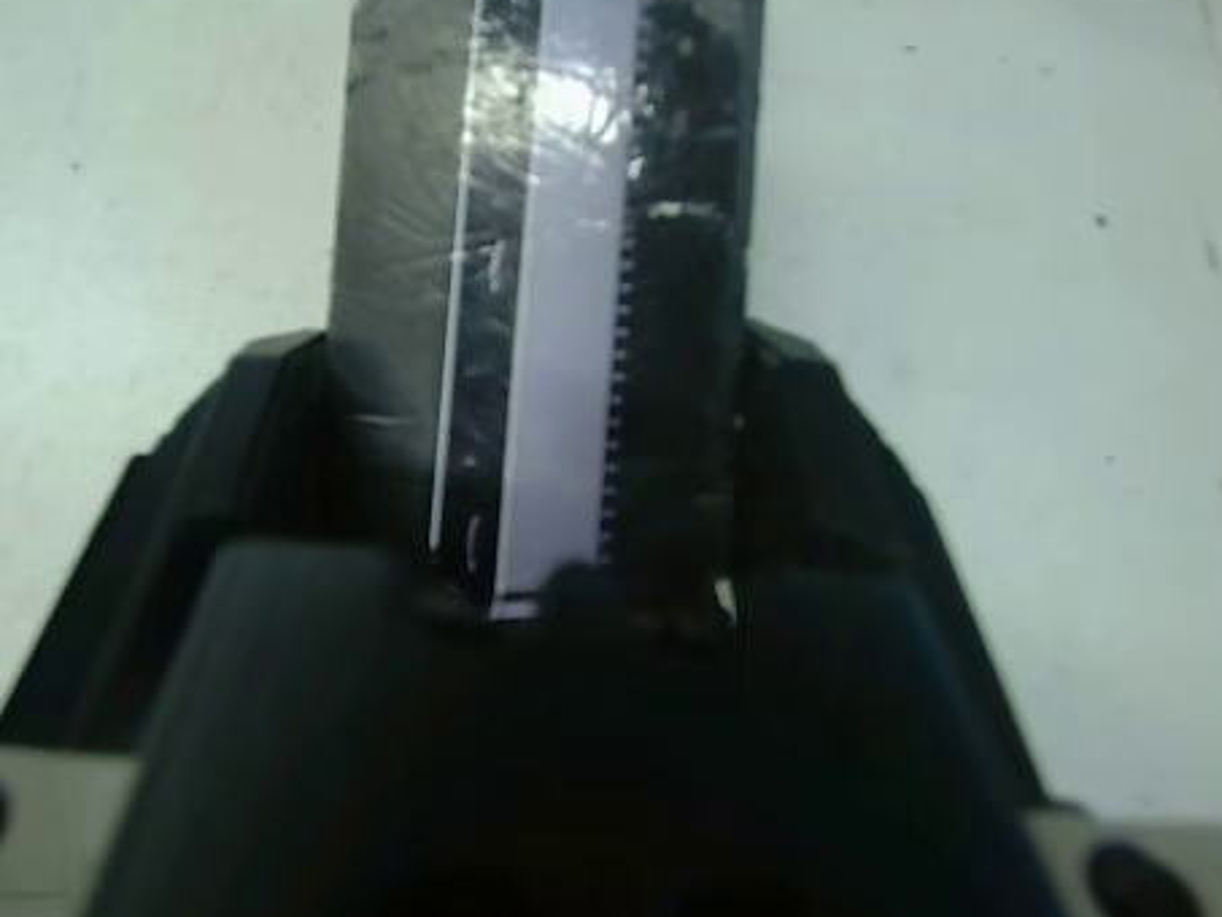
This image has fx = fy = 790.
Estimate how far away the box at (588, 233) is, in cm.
9.7
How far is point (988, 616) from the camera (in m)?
0.14
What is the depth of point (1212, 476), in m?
0.16
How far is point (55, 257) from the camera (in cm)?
12.9
